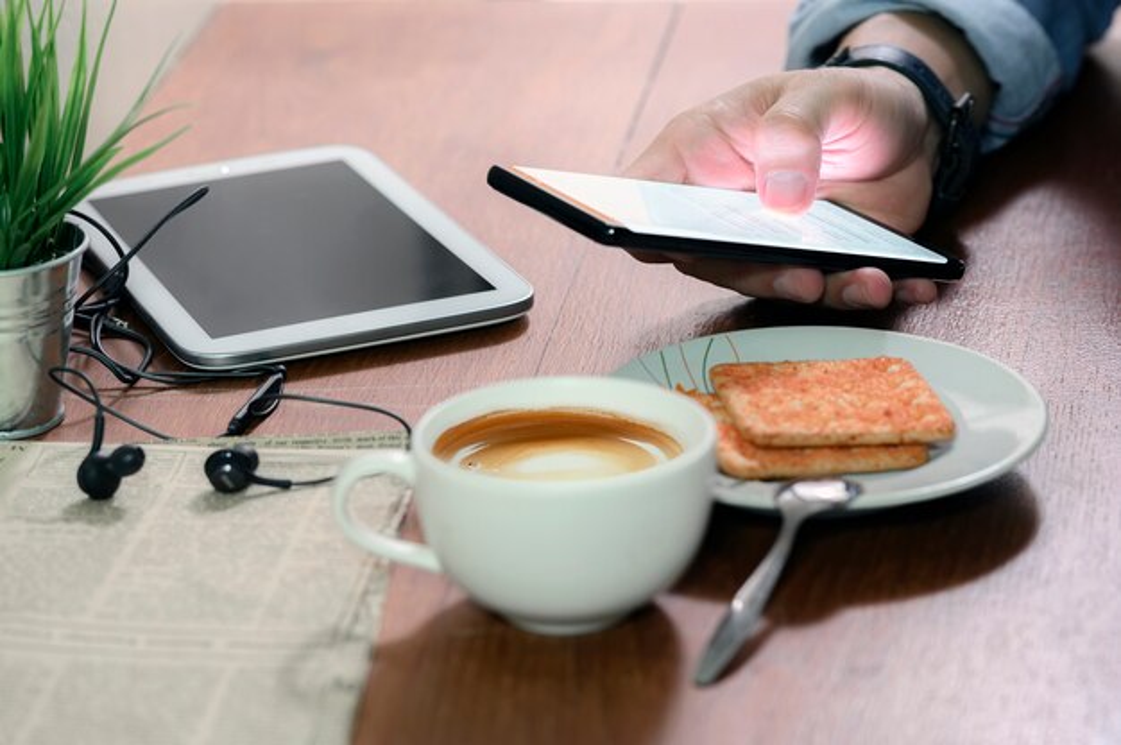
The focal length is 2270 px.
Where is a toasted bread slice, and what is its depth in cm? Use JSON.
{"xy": [799, 457], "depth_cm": 71.4}
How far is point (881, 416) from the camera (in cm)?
72.8
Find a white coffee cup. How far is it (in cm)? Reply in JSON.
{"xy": [552, 518], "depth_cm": 62.7}
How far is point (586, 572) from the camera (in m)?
0.637
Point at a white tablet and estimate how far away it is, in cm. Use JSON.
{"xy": [299, 258], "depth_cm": 92.9}
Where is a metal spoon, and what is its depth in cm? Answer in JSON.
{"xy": [769, 570], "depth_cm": 67.7}
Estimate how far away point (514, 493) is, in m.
0.625
